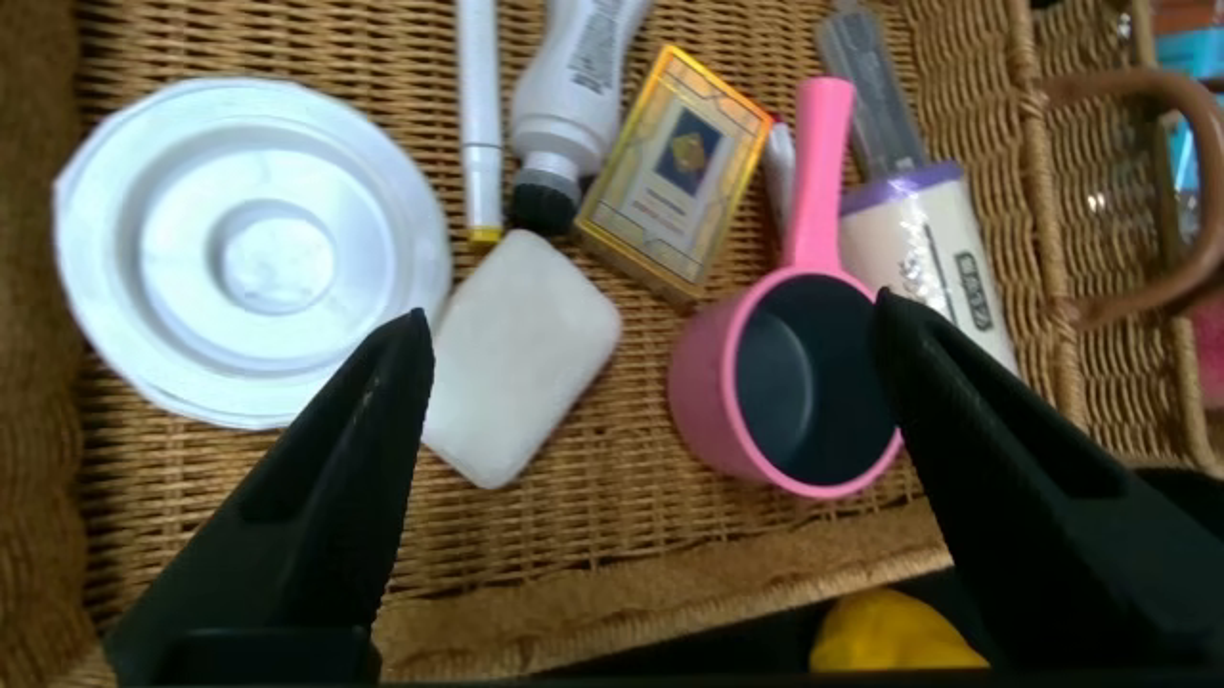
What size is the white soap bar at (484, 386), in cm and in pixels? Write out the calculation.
Real span ≈ 8.4 cm
Endpoints: (434, 450), (577, 268)
Apparent span = √((577 − 434)² + (450 − 268)²) = 231 px
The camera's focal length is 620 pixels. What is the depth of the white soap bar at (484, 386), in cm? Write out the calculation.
Distance = focal length × real span / apparent span = 620 × 8.4 / 231 = 22.5 cm
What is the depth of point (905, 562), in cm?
23.5
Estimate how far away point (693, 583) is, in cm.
22.4
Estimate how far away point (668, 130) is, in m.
0.26
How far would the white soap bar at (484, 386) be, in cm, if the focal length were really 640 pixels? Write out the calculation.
Distance = focal length × real span / apparent span = 640 × 8.4 / 231 = 23.3 cm
